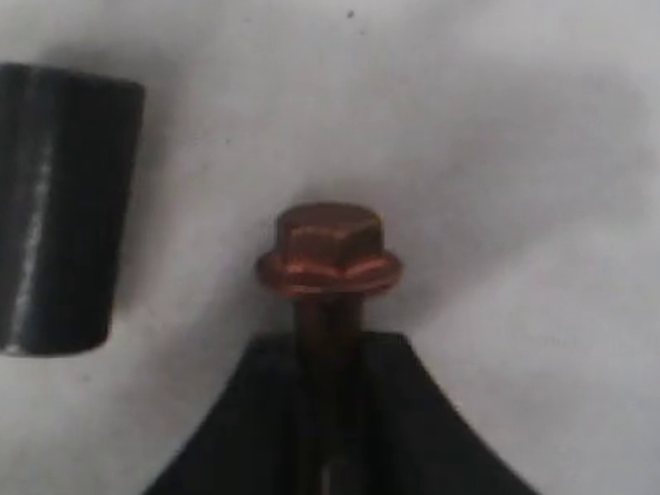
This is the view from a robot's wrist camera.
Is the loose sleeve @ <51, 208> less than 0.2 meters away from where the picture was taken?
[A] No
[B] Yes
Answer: [B] Yes
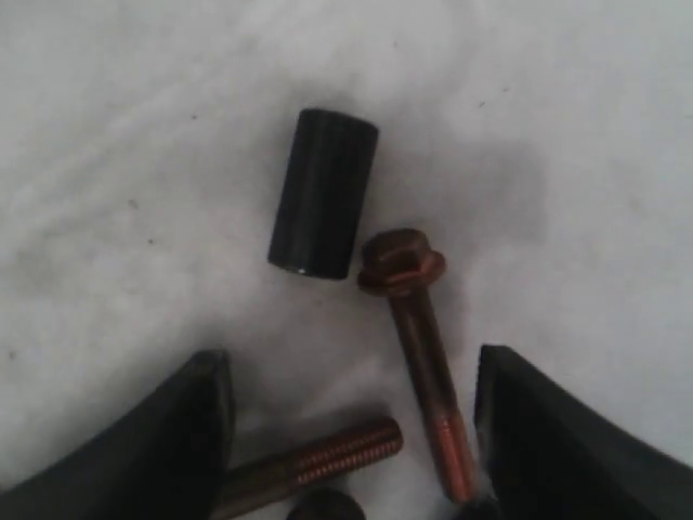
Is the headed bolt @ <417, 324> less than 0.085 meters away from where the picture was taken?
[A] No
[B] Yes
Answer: [A] No
